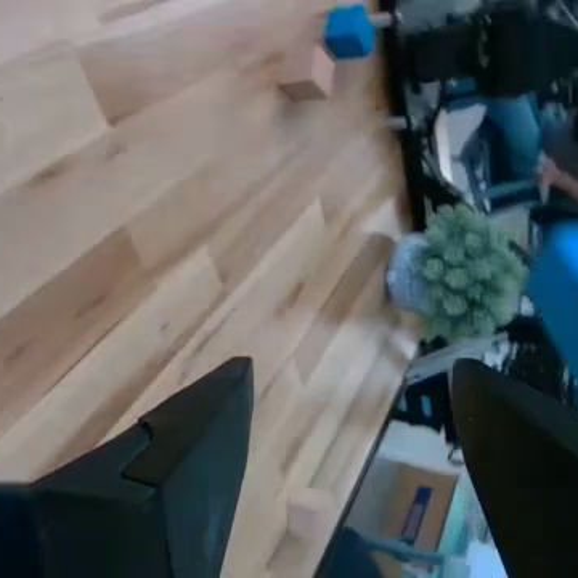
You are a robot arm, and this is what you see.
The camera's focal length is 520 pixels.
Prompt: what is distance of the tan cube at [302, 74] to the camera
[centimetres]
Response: ~37cm

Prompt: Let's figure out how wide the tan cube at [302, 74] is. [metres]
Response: ~0.04m

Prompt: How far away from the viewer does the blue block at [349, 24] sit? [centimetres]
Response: ~42cm

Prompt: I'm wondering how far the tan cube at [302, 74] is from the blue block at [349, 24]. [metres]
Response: ~0.09m

